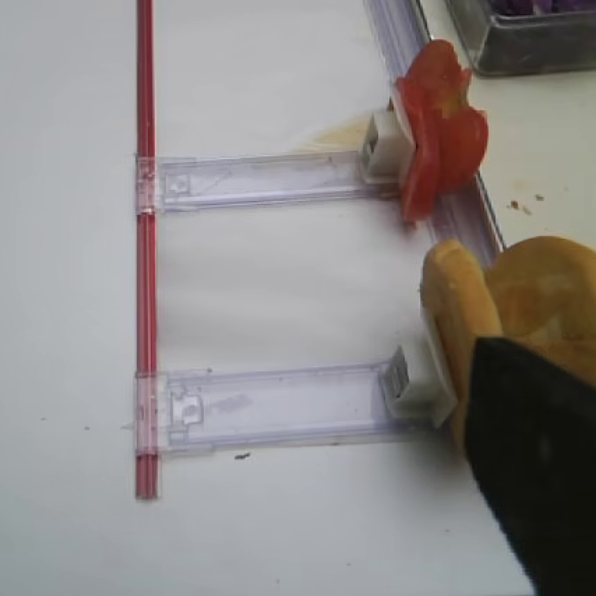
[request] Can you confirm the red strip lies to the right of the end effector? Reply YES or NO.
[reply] NO
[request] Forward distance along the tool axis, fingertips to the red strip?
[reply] That'd be 0.157 m.
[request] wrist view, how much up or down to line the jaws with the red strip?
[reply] 0.147 m down in the tool frame.
